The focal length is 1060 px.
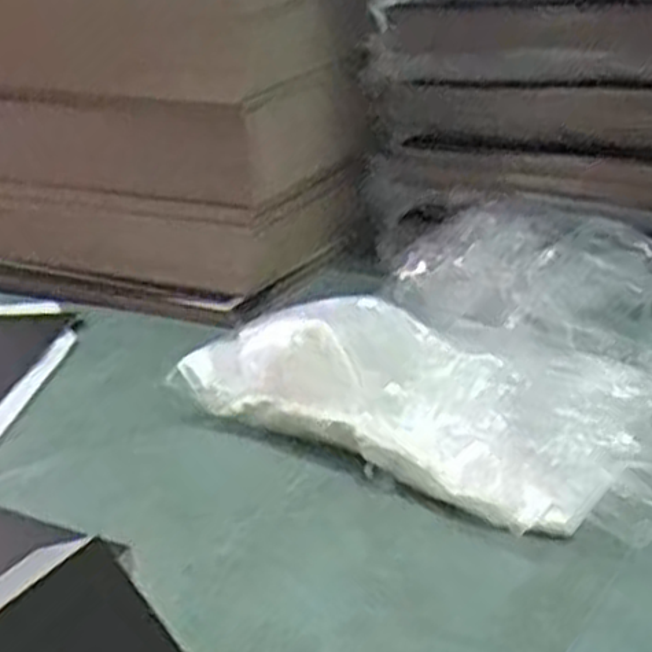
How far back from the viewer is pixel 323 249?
124.1cm

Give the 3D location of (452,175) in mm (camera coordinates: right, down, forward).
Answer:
(137, -164, 1160)

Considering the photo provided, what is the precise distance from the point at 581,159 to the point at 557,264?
0.258 meters

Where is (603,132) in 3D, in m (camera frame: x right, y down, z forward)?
(0.283, -0.197, 1.083)

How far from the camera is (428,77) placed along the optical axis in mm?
1182

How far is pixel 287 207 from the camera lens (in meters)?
1.207

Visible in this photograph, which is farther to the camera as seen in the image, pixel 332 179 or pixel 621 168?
pixel 332 179

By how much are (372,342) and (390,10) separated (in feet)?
1.419

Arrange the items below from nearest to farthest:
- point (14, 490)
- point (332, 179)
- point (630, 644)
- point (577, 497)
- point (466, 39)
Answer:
1. point (630, 644)
2. point (577, 497)
3. point (14, 490)
4. point (466, 39)
5. point (332, 179)

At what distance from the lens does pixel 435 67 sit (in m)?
1.175

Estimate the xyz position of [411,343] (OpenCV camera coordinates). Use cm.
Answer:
(7.1, 1.5, 88.6)

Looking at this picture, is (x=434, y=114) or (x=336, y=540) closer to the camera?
(x=336, y=540)

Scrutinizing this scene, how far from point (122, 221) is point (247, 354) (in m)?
0.445

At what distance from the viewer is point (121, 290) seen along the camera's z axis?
1261 mm

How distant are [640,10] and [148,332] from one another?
607 mm

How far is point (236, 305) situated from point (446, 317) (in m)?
0.282

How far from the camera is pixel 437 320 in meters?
1.015

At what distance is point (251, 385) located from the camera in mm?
929

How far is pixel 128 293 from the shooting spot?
1.252m

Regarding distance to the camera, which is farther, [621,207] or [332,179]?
[332,179]

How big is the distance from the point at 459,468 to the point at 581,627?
0.168 m

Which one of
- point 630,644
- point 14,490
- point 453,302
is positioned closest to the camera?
point 630,644

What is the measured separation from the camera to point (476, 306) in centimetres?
96.1
